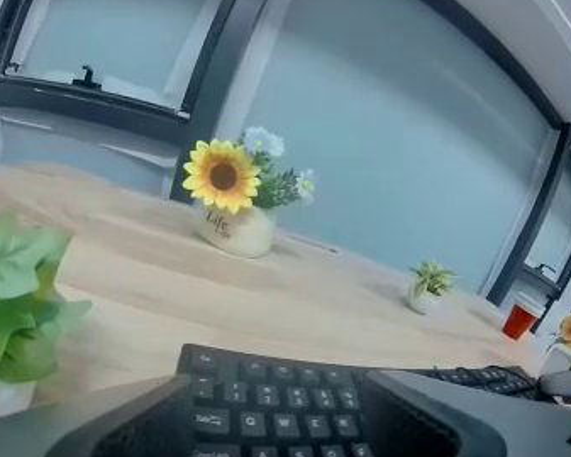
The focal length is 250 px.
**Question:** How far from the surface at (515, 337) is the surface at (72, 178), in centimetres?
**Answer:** 102.3 centimetres

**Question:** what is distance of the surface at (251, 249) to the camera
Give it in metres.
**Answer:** 0.377 metres

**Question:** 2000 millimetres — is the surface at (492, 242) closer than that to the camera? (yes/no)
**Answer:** Yes

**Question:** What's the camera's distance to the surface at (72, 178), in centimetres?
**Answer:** 43.2 centimetres

